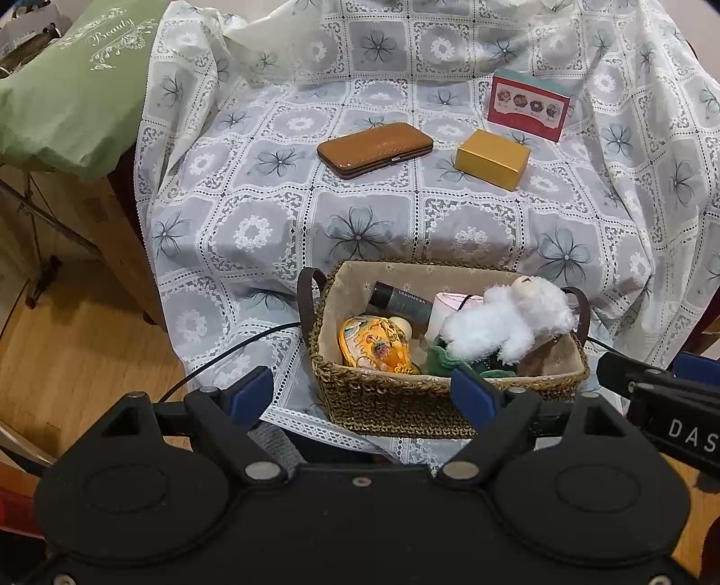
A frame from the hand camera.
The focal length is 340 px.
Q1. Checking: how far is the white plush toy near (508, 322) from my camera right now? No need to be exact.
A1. Estimated at 249mm.

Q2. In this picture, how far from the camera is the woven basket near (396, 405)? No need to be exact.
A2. The camera is 244mm from the woven basket near (396, 405).

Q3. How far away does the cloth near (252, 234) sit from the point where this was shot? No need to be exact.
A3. 349mm, roughly.

